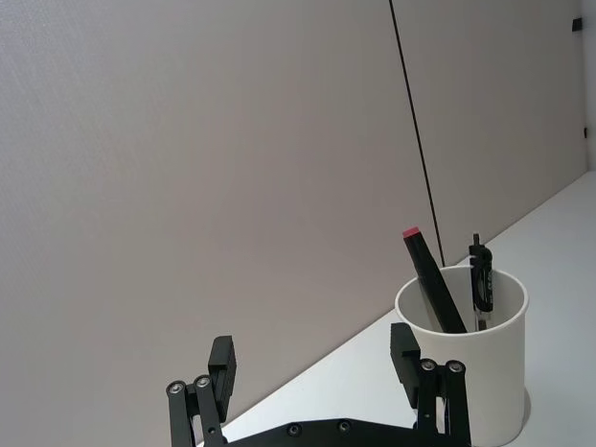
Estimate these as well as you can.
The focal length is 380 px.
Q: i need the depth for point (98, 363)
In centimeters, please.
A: 30.6 cm
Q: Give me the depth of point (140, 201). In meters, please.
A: 0.310 m
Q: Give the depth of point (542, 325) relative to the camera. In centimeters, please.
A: 37.1 cm
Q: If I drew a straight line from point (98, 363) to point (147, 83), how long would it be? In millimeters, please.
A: 230 mm
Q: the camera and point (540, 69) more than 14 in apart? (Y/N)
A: Y
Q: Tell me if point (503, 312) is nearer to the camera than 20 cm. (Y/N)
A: N
